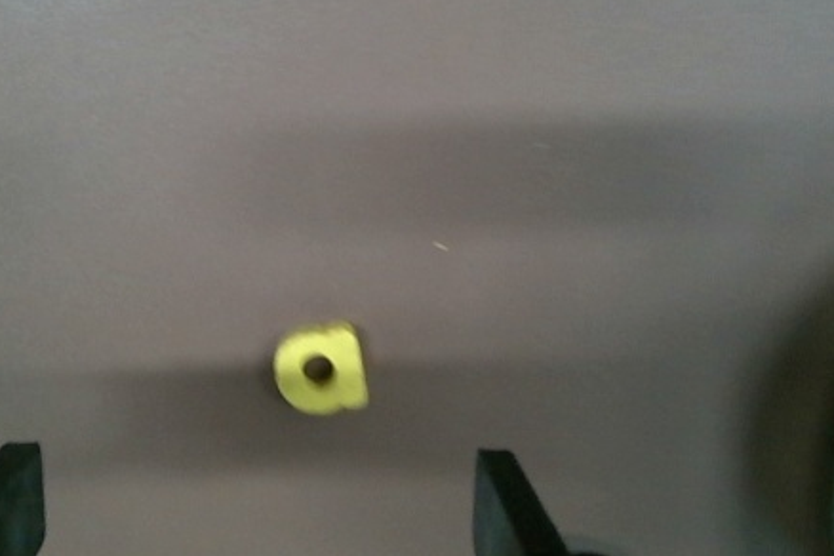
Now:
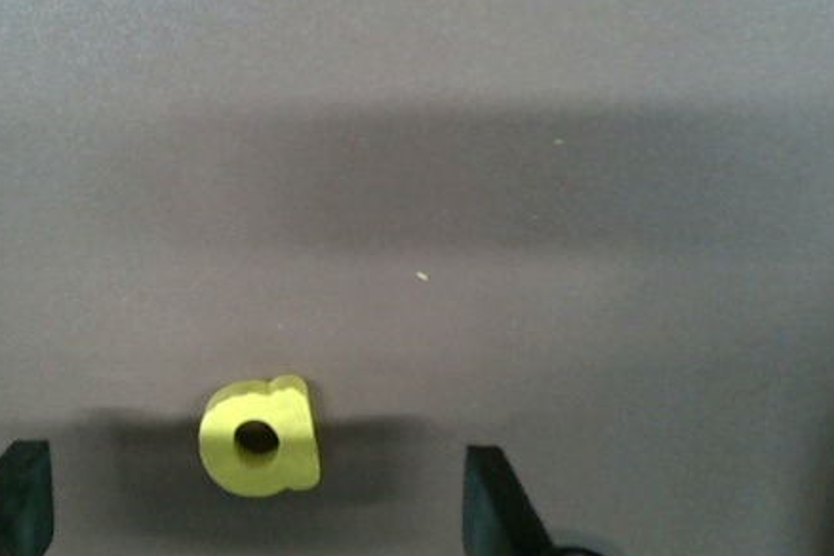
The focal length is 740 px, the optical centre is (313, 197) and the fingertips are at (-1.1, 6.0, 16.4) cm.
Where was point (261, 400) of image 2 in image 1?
[320, 339]
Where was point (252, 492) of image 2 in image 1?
[316, 410]
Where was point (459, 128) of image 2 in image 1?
[466, 135]
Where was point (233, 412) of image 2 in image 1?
[299, 347]
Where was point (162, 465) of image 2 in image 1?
[244, 390]
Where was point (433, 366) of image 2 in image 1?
[453, 314]
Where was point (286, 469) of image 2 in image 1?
[342, 393]
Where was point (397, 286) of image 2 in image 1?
[423, 254]
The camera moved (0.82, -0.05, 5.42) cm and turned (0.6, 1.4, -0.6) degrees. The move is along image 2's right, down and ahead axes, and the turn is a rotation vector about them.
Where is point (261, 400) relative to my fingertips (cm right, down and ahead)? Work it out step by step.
Same point in image 1: (320, 339)
Lens distortion: small
Without the rotation = (320, 339) rotated by (-0.6, -1.4, 0.6) degrees = (300, 347)
Disparity in y = 347 - 400 = -53 px
Pixels from centre = 347 - 197 = 150 px
Depth = (focal length * move down - pixels from centre * move ahead) / disparity = (740 * (-0.05) - 150 * 5.42) / (-53) = (-37 - 813) / (-53) = -850 / (-53) = 16.0 cm
Right of the camera = (x - centre x) * depth / focal length = (261 - 313) * 16.0 / 740 = -1.1 cm
Down from the camera = (y - centre y) * depth / focal length = (400 - 197) * 16.0 / 740 = 4.4 cm
From the fingertips = (right, down, depth) - fingertips = (-1.1, 4.4, 16.0) - (-1.1, 6.0, 16.4) = (0.0, -1.6, -0.4) cm
Would closing now pinch that exact spot? maybe
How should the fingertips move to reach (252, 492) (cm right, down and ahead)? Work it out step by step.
Same point in image 1: (316, 410)
Lens distortion: small
Without the rotation = (316, 410) rotated by (-0.6, -1.4, 0.6) degrees = (296, 418)
Disparity in y = 418 - 492 = -74 px
Pixels from centre = 418 - 197 = 221 px
Depth = (focal length * move down - pixels from centre * move ahead) / disparity = (740 * (-0.05) - 221 * 5.42) / (-74) = (-37 - 1197.82) / (-74) = -1234.82 / (-74) = 16.7 cm
Right of the camera = (x - centre x) * depth / focal length = (252 - 313) * 16.7 / 740 = -1.4 cm
Down from the camera = (y - centre y) * depth / focal length = (492 - 197) * 16.7 / 740 = 6.7 cm
From the fingertips = (right, down, depth) - fingertips = (-1.4, 6.7, 16.7) - (-1.1, 6.0, 16.4) = (-0.3, 0.7, 0.3) cm
Would closing now pinch that exact spot? yes
